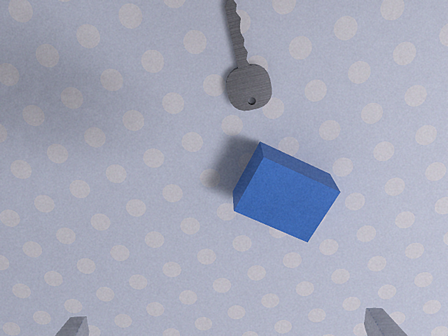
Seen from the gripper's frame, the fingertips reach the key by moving 0.012 m to the right, 0.051 m up and 0.115 m forward.
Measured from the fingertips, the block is 0.101 m away.
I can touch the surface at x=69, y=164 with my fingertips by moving 0.083 m to the left, 0.002 m up and 0.119 m forward.
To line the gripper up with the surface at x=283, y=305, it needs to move 0.039 m to the right.
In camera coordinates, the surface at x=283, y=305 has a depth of 0.274 m.
